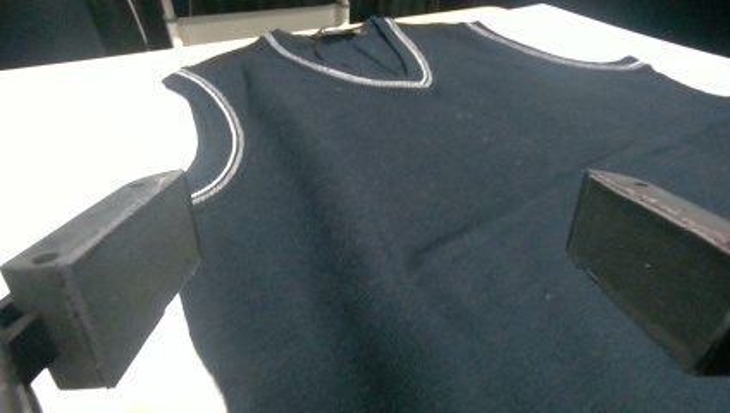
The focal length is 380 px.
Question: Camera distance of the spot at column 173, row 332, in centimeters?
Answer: 15.2

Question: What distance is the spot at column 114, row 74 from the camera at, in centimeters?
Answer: 33.1

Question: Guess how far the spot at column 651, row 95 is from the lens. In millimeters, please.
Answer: 350

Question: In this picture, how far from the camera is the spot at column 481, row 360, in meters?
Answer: 0.145

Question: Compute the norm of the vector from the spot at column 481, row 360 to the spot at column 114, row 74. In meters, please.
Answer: 0.373

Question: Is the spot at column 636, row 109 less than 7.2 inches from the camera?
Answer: No.

